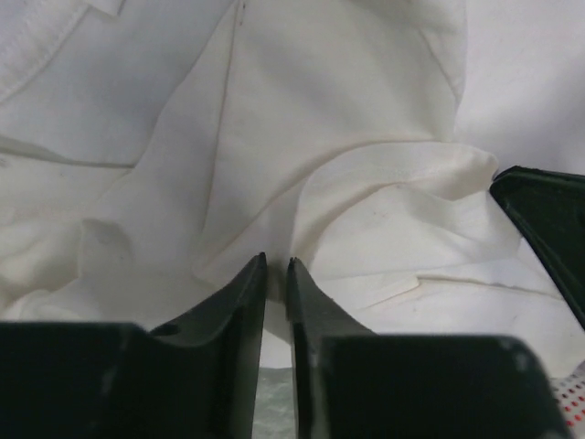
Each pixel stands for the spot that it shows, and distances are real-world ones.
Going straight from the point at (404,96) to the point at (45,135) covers 141 millimeters.
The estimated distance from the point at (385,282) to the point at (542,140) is 136 millimeters.
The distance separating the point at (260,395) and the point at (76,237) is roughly 179 millimeters.
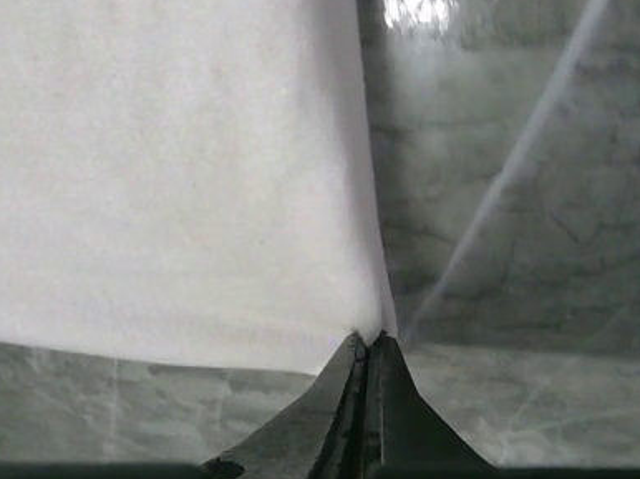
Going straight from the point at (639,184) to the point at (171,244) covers 99 millimeters.
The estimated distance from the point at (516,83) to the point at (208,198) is 67 millimeters.
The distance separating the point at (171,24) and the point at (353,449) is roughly 79 millimeters.
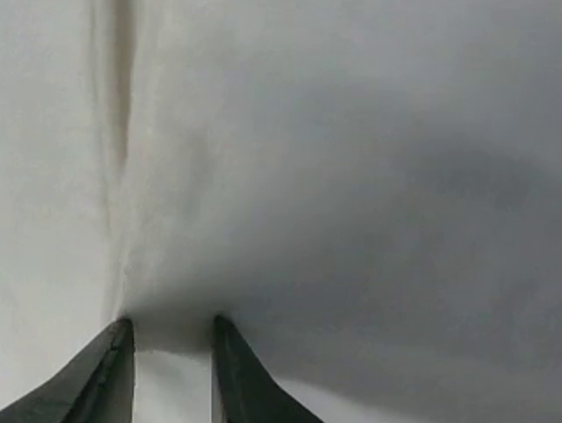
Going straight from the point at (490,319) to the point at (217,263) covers 51 millimeters.
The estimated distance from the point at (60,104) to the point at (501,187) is 76 millimeters.
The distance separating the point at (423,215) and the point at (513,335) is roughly 32 millimeters.
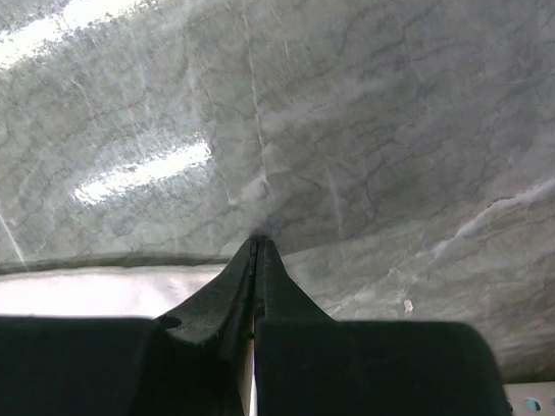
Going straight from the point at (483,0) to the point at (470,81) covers 21 millimeters.
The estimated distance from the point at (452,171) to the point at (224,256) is 86 millimeters.
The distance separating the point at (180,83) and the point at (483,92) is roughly 89 millimeters.
